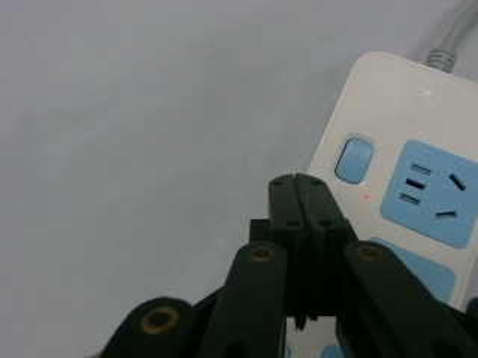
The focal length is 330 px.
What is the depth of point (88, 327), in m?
0.156
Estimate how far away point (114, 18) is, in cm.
18.7
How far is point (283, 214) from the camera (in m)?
0.084
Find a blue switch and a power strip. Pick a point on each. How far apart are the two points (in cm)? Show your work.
Blue switch: at (357, 152), depth ≈ 13.1 cm
Power strip: at (410, 160), depth ≈ 12.8 cm
Gap across the image ≈ 2.0 cm
Depth gap = 13.1 - 12.8 = 0.3 cm
Total distance = √(gap across the image² + depth gap²) = √(2.0² + 0.3²) = 2.0 cm
